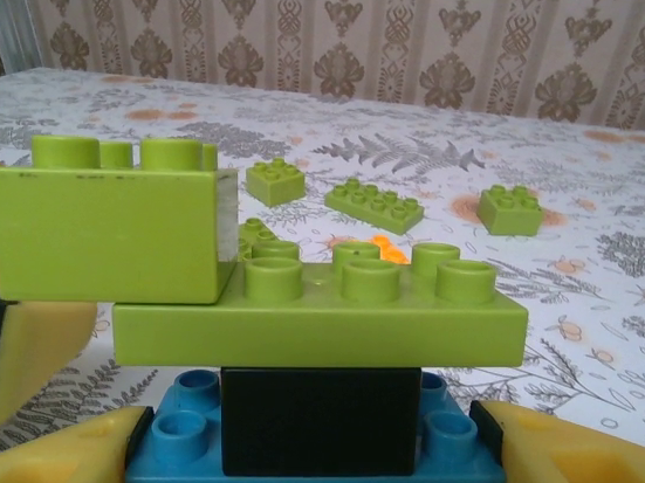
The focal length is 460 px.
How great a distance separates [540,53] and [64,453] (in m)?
0.63

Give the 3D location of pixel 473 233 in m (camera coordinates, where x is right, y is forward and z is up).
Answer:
(0.101, 0.312, 0.005)

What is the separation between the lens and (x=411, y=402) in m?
0.07

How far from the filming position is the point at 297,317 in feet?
0.22

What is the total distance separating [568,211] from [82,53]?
70.7 cm

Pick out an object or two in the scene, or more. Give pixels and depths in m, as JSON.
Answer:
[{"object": "green building block", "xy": [315, 326], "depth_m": 0.067}, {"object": "black brick", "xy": [320, 420], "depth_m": 0.070}, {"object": "lime-green square brick", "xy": [103, 234], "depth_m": 0.063}]

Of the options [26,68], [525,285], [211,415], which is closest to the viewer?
[211,415]

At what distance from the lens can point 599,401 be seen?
194 millimetres

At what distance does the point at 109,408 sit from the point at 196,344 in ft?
0.45

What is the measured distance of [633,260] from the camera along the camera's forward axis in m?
0.29

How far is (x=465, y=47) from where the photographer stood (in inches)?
22.53

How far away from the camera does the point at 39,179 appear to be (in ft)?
0.20

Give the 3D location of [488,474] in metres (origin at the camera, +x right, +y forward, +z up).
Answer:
(0.028, 0.075, -0.039)

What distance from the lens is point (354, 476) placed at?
72mm

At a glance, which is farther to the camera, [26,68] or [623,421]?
[26,68]

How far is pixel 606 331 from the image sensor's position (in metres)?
0.23

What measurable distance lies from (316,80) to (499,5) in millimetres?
238

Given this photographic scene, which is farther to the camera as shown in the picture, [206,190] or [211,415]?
[211,415]
